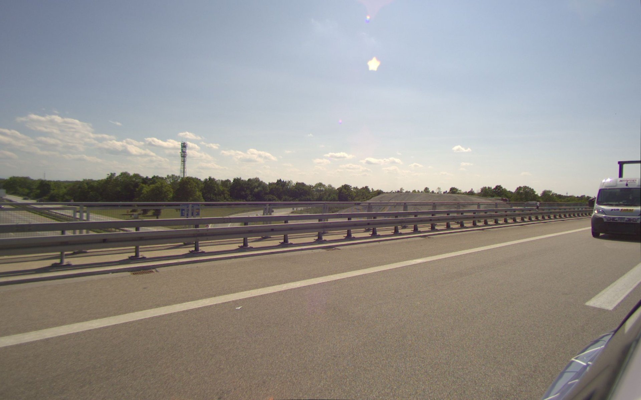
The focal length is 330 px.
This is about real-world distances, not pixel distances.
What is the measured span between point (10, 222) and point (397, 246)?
945 centimetres

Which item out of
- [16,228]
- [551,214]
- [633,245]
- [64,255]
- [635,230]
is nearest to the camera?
[16,228]

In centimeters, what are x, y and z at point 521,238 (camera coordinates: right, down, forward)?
(782, 154, 1261)

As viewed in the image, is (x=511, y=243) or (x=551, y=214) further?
(x=551, y=214)

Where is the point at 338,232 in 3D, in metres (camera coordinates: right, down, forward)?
(0.83, 1.31, 12.26)

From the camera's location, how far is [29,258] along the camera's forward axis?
690 centimetres

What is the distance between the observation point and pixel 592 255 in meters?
8.86

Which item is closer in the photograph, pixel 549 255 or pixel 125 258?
pixel 125 258

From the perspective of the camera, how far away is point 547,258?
27.2 feet

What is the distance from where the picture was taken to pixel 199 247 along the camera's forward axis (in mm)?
8810

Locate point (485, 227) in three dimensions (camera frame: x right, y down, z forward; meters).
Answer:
(8.34, 1.49, 16.31)

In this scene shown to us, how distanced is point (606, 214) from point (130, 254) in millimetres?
16789

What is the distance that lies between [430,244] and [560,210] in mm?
20602

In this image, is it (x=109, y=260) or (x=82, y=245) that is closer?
(x=82, y=245)

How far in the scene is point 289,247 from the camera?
9.22 m

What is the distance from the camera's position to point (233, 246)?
9.00 m

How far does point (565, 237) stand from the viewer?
13.0 metres

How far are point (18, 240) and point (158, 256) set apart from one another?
2.44m

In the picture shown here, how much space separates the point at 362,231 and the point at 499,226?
8.94 metres

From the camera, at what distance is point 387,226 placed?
40.6 feet

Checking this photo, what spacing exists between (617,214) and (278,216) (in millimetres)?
13263

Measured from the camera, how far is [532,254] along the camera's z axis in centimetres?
889

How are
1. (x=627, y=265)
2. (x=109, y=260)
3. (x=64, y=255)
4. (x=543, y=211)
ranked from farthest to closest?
(x=543, y=211), (x=627, y=265), (x=109, y=260), (x=64, y=255)
